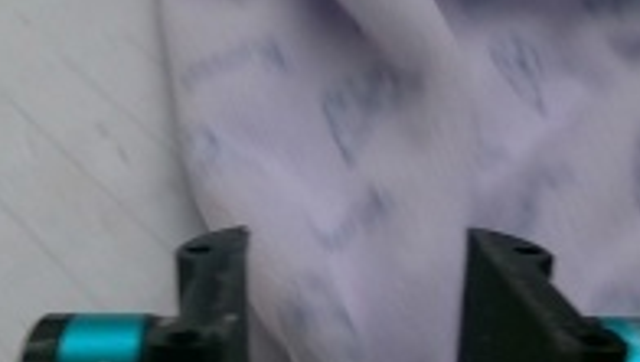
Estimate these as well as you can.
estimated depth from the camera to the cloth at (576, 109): 0.22m
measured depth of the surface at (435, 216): 0.16m
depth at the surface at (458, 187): 0.17m
